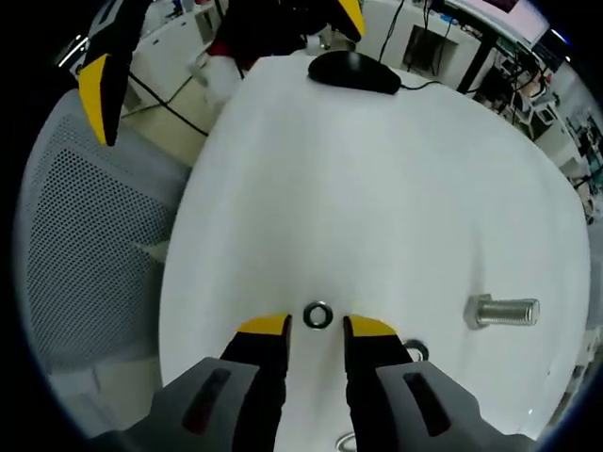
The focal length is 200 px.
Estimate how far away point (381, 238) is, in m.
0.13
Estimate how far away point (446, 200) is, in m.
0.14
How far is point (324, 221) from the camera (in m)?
0.14
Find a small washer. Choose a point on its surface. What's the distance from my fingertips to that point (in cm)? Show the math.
Where the fingertips would meet: at (313, 322), depth ~ 12.5 cm
Small washer: at (318, 314), depth ~ 12.0 cm
Ahead = object depth - fingertip depth = 12.0 - 12.5 = -0.5 cm
Right of the fingertips ~ 0.3 cm
Down from the fingertips ~ -0.8 cm
Total distance = sqrt(ahead**2 + right**2 + down**2) = sqrt((-0.5)**2 + 0.3**2 + (-0.8)**2) = 1.0 cm
